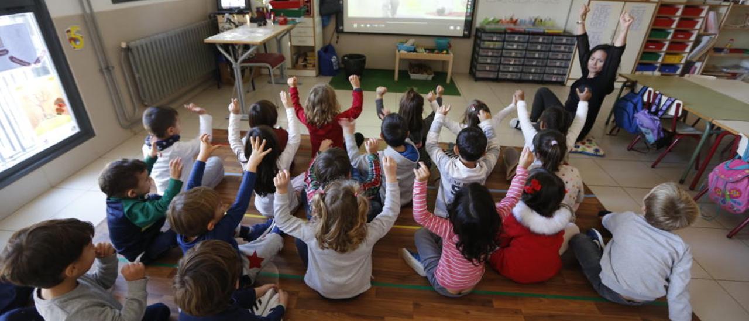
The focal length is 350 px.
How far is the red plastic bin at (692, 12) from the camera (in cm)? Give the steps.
Endpoints: (682, 10), (702, 11)
True span ~ 30.6 cm
Span in pixels = sqrt((702 - 682)**2 + (11 - 10)**2) = 20 px
Distance from the camera = focal length * true span / span in pixels = 350 * 30.6 / 20 = 535.5 cm
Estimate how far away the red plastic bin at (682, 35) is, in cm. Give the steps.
Endpoints: (672, 34), (692, 35)
True span ~ 31.2 cm
Span in pixels = sqrt((692 - 672)**2 + (35 - 34)**2) = 20 px
Distance from the camera = focal length * true span / span in pixels = 350 * 31.2 / 20 = 546.0 cm
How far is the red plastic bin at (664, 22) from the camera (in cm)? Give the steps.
Endpoints: (653, 21), (674, 22)
True span ~ 32.3 cm
Span in pixels = sqrt((674 - 653)**2 + (22 - 21)**2) = 21 px
Distance from the camera = focal length * true span / span in pixels = 350 * 32.3 / 21 = 538.3 cm
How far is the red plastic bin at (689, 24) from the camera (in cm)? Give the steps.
Endpoints: (677, 23), (698, 24)
True span ~ 31.1 cm
Span in pixels = sqrt((698 - 677)**2 + (24 - 23)**2) = 21 px
Distance from the camera = focal length * true span / span in pixels = 350 * 31.1 / 21 = 518.3 cm
